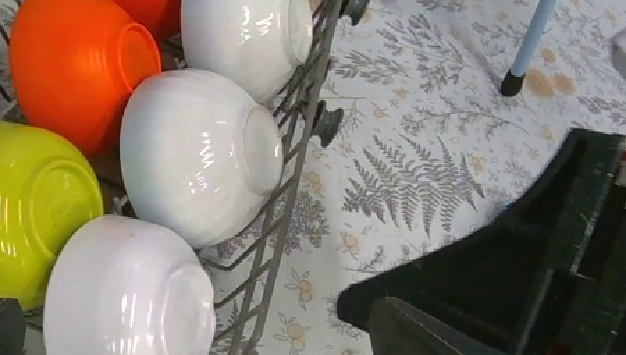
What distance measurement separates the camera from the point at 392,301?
0.464 feet

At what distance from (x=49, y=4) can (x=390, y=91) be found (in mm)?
339

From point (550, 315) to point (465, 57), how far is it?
47.8 cm

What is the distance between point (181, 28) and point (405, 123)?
9.91 inches

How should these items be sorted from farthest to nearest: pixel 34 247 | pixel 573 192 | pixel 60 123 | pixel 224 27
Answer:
pixel 224 27, pixel 60 123, pixel 34 247, pixel 573 192

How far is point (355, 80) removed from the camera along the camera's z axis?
57.9 cm

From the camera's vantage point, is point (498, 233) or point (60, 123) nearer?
point (498, 233)

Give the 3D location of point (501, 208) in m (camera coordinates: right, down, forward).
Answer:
(0.169, 0.030, 0.587)

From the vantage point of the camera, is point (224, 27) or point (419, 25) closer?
point (224, 27)

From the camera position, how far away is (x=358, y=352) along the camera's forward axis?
1.447ft

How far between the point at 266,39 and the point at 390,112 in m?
0.197

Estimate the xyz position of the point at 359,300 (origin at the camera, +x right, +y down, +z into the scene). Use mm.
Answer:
(19, 53, 263)

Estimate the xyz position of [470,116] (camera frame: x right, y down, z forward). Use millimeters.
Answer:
(151, -59, 630)

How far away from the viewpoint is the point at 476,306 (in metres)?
0.247

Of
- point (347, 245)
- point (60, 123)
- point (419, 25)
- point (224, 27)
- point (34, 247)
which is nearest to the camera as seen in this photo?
point (34, 247)

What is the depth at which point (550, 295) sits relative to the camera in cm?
22.7

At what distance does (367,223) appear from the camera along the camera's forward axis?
50.4 centimetres

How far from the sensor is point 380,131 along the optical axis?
1.844 ft

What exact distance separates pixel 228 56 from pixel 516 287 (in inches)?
9.69

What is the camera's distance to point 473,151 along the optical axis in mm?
607

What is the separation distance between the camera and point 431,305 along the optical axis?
254 millimetres

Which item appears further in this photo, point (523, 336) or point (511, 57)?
point (511, 57)

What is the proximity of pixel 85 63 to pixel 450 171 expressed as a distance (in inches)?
14.00
